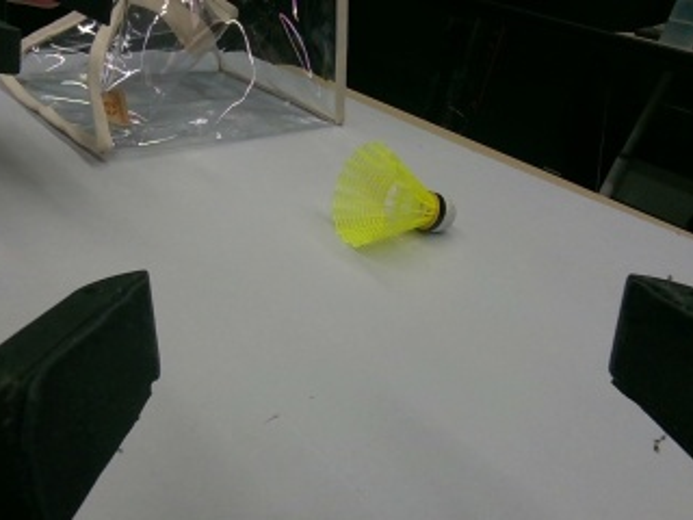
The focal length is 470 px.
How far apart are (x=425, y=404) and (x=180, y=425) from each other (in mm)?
101

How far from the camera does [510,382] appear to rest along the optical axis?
0.734 ft

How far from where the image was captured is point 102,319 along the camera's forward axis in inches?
2.66

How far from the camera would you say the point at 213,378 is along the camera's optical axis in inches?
7.67

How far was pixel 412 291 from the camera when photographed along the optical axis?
0.270 meters

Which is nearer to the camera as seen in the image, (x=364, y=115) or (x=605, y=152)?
(x=364, y=115)

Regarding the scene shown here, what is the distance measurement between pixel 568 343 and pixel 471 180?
206 millimetres

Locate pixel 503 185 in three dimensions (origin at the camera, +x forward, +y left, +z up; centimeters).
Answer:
(43.0, -14.3, 6.8)

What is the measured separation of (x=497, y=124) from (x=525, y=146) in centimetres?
22.7

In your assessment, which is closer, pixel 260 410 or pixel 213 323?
pixel 260 410

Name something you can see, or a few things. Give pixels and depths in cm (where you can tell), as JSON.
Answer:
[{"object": "clear bag", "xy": [178, 74]}, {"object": "shuttlecock", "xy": [384, 200], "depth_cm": 28.6}]

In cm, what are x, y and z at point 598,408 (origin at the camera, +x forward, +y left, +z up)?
(22.0, -11.8, -7.0)

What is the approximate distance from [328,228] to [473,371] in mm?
135

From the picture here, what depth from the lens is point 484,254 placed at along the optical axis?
1.046ft

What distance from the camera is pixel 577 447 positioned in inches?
7.83

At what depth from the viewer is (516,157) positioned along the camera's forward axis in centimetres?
183.8

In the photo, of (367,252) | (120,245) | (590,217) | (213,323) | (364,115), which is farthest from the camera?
(364,115)

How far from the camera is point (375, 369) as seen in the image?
215mm
